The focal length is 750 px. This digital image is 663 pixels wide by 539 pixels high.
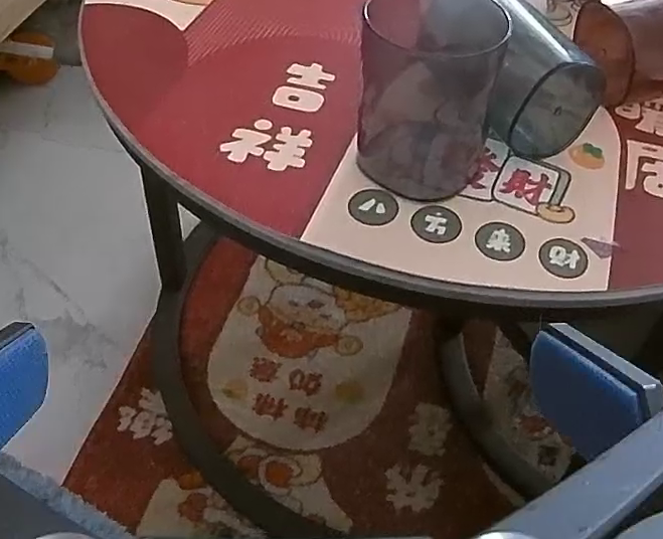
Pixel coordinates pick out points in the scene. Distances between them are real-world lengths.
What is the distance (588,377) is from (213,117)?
0.319 meters

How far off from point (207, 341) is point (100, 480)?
0.193 metres

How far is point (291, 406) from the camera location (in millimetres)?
764

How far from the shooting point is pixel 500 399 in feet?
2.509

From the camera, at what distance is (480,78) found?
0.319m

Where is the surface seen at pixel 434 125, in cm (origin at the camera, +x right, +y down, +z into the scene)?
(4.7, -6.4, 33.3)

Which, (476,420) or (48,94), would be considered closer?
(476,420)

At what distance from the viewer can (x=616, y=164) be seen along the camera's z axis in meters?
0.387

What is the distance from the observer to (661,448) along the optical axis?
0.083m

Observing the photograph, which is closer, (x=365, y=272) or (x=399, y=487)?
(x=365, y=272)

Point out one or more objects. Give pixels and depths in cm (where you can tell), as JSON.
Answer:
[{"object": "grey-blue cup", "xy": [540, 73], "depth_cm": 34.3}, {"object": "round red table", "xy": [197, 94], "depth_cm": 41.6}, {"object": "clear purple cup", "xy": [430, 90]}, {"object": "brown cup", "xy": [658, 34], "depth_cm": 38.0}]

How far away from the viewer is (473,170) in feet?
1.199

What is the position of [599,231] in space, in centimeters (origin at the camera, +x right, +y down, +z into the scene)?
(13.2, -1.6, 35.5)

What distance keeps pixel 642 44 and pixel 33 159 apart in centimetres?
86.7

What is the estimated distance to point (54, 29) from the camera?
1.105m

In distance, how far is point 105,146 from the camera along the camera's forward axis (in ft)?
3.350

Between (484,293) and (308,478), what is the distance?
0.437 metres
